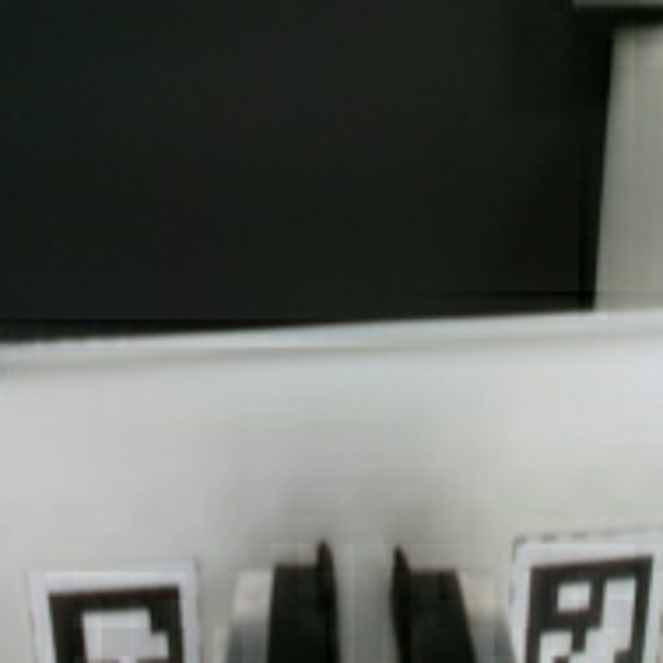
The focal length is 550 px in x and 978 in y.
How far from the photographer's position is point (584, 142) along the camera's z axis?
16.3 centimetres

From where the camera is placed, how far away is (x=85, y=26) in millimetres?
144

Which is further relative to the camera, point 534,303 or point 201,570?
point 534,303

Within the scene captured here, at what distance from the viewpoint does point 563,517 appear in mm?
122

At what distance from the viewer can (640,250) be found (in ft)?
0.518

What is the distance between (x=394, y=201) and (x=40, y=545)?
0.102 meters

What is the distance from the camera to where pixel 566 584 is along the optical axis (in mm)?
125

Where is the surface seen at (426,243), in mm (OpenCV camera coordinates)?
(28, -15, 163)

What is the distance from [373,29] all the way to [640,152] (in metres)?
0.078

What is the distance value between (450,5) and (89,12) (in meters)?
0.097

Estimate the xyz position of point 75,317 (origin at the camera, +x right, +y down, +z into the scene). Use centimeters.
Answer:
(-7.2, -0.2, 15.6)

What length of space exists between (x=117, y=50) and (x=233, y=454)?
7.3cm

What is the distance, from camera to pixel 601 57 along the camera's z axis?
6.30 inches

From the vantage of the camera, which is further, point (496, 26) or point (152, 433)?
point (496, 26)

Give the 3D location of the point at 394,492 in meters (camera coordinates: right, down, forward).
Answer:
(0.014, 0.020, 0.120)

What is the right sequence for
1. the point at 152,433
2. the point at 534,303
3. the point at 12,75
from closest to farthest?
the point at 152,433
the point at 12,75
the point at 534,303

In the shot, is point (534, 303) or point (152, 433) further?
point (534, 303)

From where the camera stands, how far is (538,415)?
118 mm

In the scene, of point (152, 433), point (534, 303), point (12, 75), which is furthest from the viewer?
point (534, 303)

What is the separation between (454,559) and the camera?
12.3 cm

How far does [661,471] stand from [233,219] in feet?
0.364

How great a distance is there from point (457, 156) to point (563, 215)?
0.034 meters

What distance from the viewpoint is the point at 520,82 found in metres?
0.158
